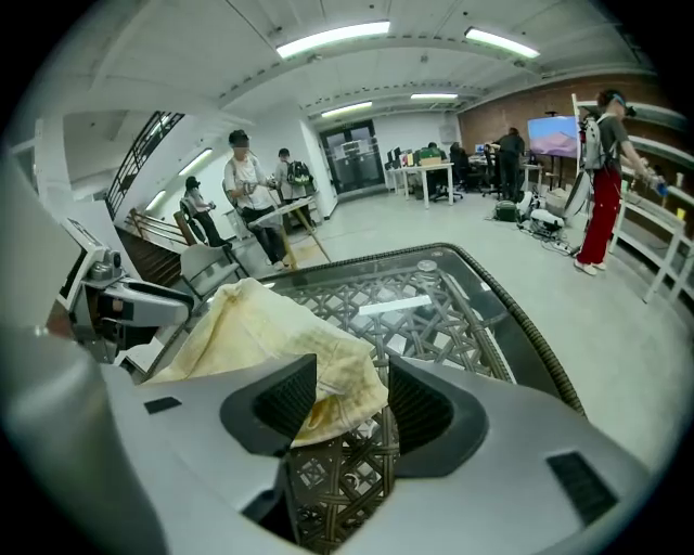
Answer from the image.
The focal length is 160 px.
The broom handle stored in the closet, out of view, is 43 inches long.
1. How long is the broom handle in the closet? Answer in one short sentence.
The broom handle is 43 inches long.
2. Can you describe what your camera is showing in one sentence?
My gripper is in front of a pale yellowish cloth on a glass-topped table with a woven pattern, in a bright workspace where several people are standing or working in the background.
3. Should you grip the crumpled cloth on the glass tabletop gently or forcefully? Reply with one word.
Gently
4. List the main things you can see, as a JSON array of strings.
["gripper jaws", "cloth", "glass-topped table", "chair", "people", "screen", "shelves", "ceiling lights", "staircase railing", "desk"]
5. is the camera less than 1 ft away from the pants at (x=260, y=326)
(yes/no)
yes
